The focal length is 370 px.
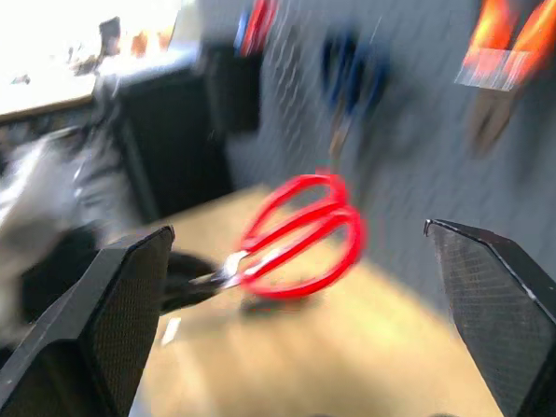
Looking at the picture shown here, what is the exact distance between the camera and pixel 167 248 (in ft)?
0.340

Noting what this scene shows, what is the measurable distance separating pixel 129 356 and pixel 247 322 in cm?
36.4

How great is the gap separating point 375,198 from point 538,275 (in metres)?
0.349

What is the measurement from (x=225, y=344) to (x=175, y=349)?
5.6 centimetres

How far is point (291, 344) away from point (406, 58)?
297 mm

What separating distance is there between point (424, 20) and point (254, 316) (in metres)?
0.339

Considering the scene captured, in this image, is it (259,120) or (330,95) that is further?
(259,120)

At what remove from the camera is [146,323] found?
0.083m

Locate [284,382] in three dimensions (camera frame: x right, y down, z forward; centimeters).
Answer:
(0.7, 16.8, 35.5)

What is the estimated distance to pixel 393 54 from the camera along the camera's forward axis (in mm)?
308

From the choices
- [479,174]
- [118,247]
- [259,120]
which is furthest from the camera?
[259,120]

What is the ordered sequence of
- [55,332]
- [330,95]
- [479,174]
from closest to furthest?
[55,332]
[479,174]
[330,95]

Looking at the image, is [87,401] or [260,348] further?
[260,348]

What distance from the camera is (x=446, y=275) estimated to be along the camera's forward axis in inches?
3.88

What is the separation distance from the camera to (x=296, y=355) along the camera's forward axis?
37.9 cm

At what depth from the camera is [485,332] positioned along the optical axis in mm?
80

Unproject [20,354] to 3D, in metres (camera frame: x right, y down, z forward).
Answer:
(-0.042, 0.024, 0.058)

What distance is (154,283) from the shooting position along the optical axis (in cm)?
8.9

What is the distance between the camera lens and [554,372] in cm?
6.4

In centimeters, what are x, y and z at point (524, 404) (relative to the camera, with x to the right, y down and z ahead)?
(4.4, 3.5, 6.7)

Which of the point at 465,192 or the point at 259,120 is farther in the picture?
the point at 259,120

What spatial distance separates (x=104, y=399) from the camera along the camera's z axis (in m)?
0.066

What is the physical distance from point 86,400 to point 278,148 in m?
0.546
